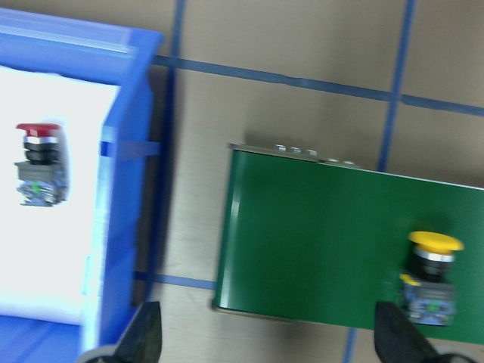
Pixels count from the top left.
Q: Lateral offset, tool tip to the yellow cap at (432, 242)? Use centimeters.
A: Probably 15.5 centimeters to the right.
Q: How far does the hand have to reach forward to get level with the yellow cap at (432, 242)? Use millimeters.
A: Around 153 millimeters forward.
